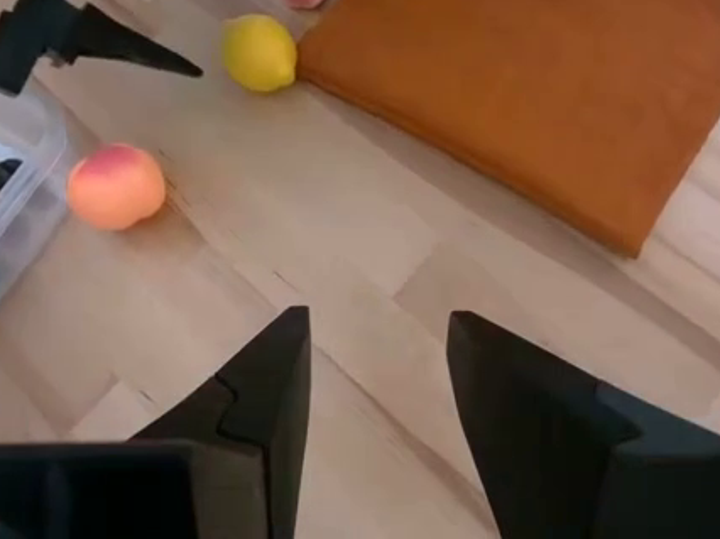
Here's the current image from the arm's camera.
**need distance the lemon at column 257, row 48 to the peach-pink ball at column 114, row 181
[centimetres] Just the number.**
11.3

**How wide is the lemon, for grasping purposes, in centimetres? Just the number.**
4.4

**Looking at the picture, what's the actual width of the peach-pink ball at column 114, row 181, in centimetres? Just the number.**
5.3

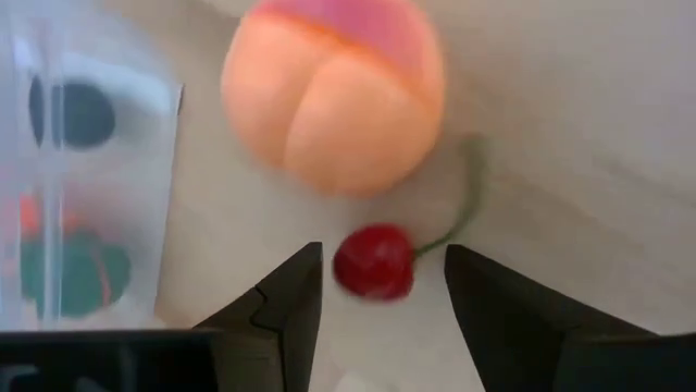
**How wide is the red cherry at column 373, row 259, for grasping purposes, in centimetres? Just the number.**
2.5

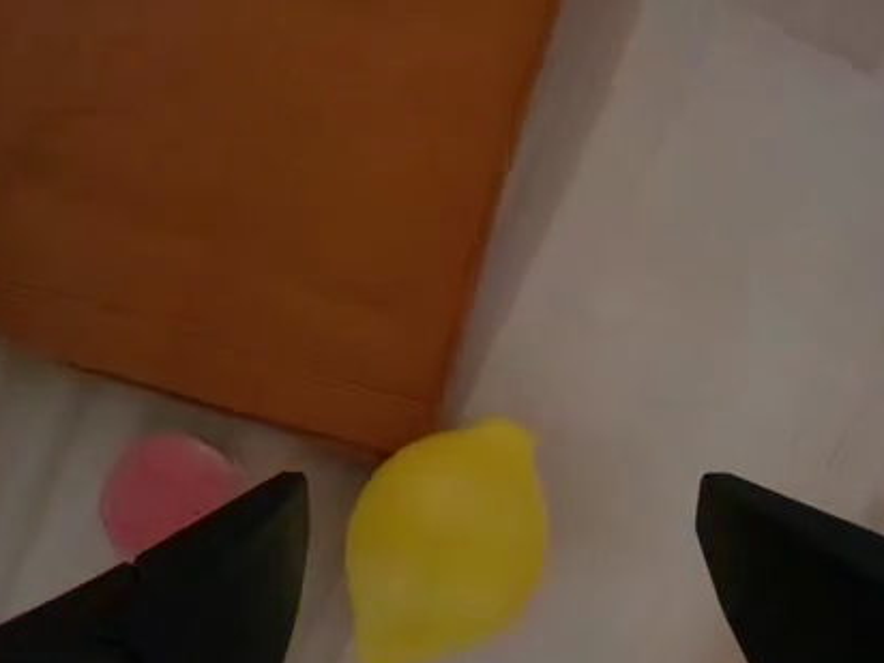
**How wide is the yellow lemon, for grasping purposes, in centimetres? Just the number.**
4.3

